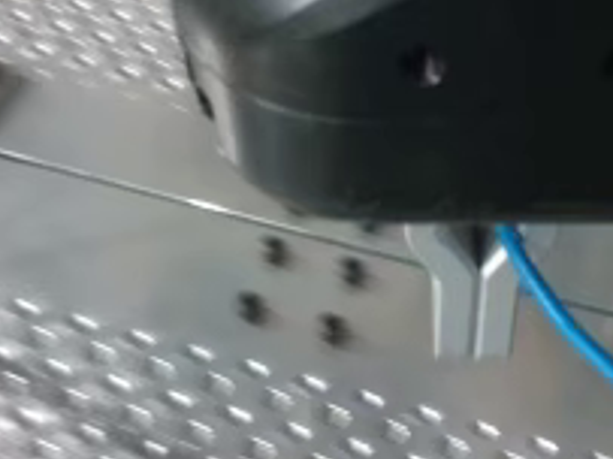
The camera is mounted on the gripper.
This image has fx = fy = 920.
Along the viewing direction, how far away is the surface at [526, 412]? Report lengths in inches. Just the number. 12.1
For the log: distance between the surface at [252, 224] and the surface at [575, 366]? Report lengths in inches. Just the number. 5.3
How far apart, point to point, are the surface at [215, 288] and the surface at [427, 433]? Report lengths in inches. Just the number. 3.7
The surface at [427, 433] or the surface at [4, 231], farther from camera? surface at [4, 231]
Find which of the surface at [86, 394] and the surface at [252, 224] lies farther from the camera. surface at [252, 224]
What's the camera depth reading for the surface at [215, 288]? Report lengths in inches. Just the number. 13.3
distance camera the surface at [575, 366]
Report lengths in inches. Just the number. 12.7
